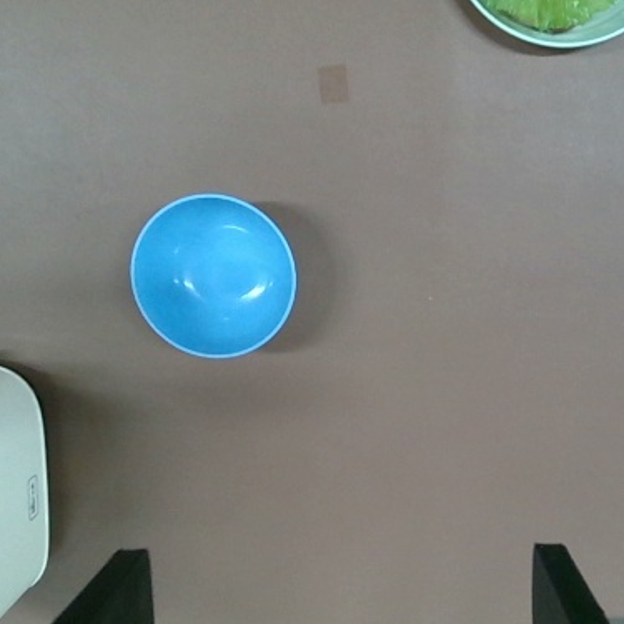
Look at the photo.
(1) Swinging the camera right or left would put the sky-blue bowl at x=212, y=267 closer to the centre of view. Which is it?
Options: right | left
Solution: left
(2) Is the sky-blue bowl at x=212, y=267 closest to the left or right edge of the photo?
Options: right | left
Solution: left
